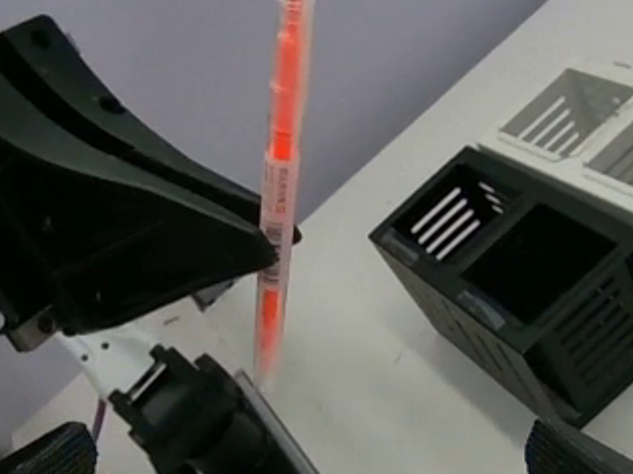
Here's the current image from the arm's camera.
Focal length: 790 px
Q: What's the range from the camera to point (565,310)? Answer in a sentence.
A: Measured from the camera, point (565,310) is 46.8 cm away.
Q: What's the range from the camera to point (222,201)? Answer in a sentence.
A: Measured from the camera, point (222,201) is 24.3 cm away.
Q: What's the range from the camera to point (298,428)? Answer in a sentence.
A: Measured from the camera, point (298,428) is 69.5 cm away.
